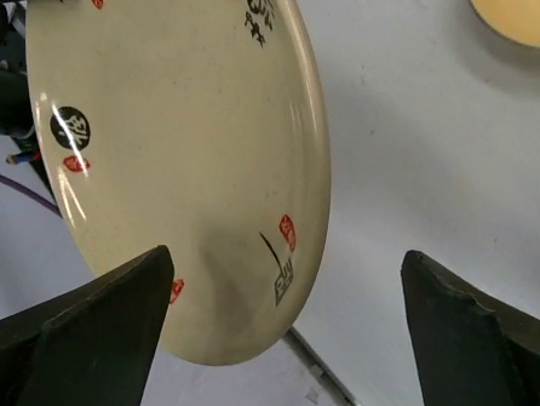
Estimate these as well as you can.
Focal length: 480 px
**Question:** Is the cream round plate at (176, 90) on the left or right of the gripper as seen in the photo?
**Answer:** left

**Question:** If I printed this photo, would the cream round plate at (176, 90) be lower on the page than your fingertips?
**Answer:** no

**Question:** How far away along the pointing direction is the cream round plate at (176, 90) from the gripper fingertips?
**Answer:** 4.7 centimetres

